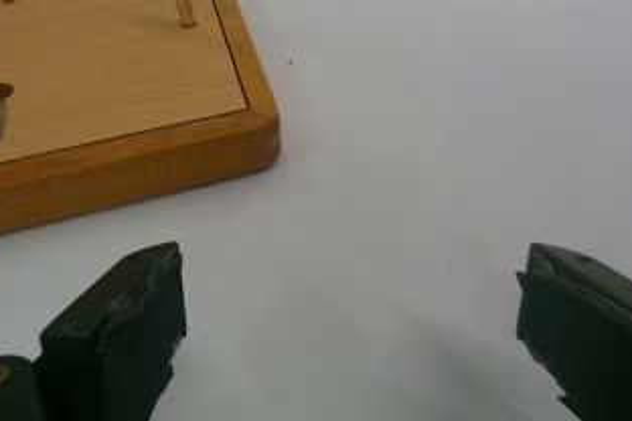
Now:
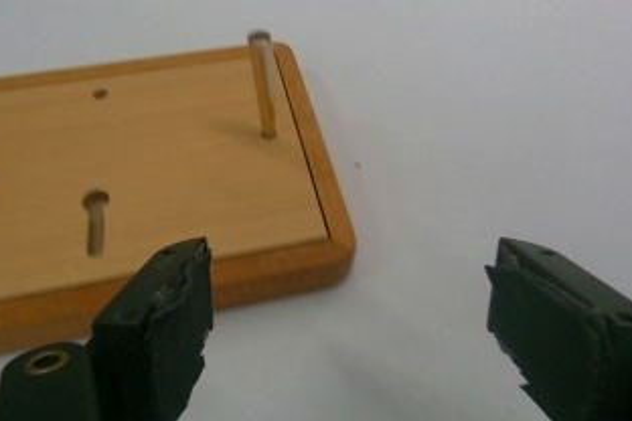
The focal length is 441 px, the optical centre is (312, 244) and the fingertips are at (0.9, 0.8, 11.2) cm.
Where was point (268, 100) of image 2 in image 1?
out of view
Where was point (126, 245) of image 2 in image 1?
[30, 129]
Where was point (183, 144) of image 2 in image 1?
[96, 38]
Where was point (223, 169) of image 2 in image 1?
[138, 56]
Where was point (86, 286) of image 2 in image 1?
out of view
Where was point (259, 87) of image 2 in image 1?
out of view
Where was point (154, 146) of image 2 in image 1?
[65, 42]
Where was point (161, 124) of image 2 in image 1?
[73, 22]
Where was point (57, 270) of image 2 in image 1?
out of view
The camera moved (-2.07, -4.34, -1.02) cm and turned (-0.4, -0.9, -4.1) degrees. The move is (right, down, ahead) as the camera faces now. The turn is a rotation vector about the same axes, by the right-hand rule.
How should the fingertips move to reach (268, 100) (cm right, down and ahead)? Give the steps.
Match in image 1: out of view, so can't triangulate
Depth ≈ 16.7 cm
Right of the camera = (x - centre x) × depth / focal length = (268 - 312) × 16.7 / 441 = -1.7 cm
Down from the camera = (y - centre y) × depth / focal length = (100 - 244) × 16.7 / 441 = -5.5 cm
From the fingertips = (right, down, depth) - fingertips = (-1.7, -5.5, 16.7) - (0.9, 0.8, 11.2) = (-2.6, -6.3, 5.5) cm
If I closed now, would that point be between the fingertips? no
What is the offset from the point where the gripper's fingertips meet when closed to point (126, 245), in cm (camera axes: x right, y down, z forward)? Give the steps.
Match in image 1: (30, 129)
Lens distortion: small
Corrected for the turn = (30, 129) rotated by (0.4, 0.9, 4.1) degrees = (48, 107)
Shift in y = 107 - 245 = -138 px
Pixels from centre = 107 - 244 = -137 px
Depth = (focal length × move down - pixels from centre × move ahead) / shift = (441 × (-4.34) - (-137) × (-1.02)) / (-138) = (-1913.94 - 139.74) / (-138) = -2053.68 / (-138) = 14.9 cm
Right of the camera = (x - centre x) × depth / focal length = (126 - 312) × 14.9 / 441 = -6.3 cm
Down from the camera = (y - centre y) × depth / focal length = (245 - 244) × 14.9 / 441 = 0.0 cm
From the fingertips = (right, down, depth) - fingertips = (-6.3, 0.0, 14.9) - (0.9, 0.8, 11.2) = (-7.2, -0.8, 3.7) cm
If I closed now, would that point be between the fingertips? no
